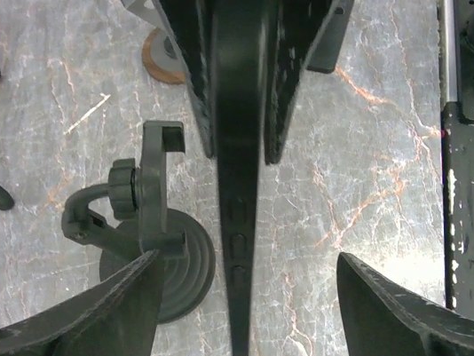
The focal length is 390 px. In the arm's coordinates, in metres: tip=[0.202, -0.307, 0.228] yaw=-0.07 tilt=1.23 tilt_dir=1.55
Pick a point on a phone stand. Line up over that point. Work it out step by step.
Phone stand: pixel (159, 204)
Where the gripper would land: (286, 313)
Offset right in the image ≈ -0.052 m
Offset up in the image ≈ 0.038 m
Image right, in the arm's axes = (cos(yaw), sin(yaw)) = (cos(-0.07), sin(-0.07)) = (0.998, -0.070)
Image up, in the arm's axes = (-sin(yaw), cos(yaw)) = (0.070, 0.998)
Move = offset right · image right + offset up · image up = -0.052 · (0.998, -0.070) + 0.038 · (0.070, 0.998) = (-0.049, 0.042) m
Goal = tip + move = (0.202, -0.307) + (-0.049, 0.042) = (0.153, -0.265) m
Distance to move = √((-0.049)² + 0.042²) = 0.065 m
Lined up before moving (within 0.02 m)? 0.065 ≥ 0.02, so no
